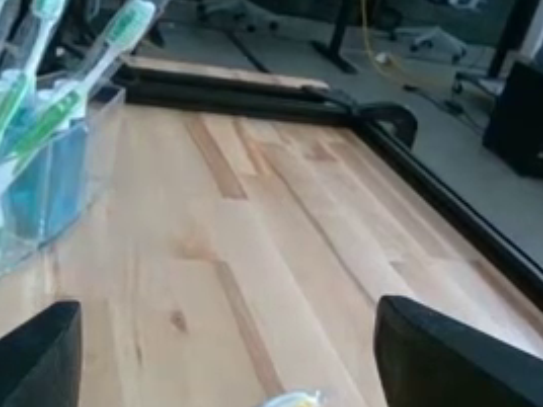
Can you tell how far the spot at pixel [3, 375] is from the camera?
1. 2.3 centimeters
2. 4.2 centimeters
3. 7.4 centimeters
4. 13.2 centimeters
3
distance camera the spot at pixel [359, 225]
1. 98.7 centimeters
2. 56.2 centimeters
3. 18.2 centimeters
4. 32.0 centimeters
2
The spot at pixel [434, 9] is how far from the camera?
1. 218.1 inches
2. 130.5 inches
1
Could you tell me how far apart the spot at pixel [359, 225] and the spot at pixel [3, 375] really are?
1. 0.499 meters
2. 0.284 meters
1
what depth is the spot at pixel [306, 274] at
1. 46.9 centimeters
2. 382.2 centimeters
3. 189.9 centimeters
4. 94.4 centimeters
1
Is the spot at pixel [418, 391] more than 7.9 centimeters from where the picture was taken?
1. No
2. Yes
2
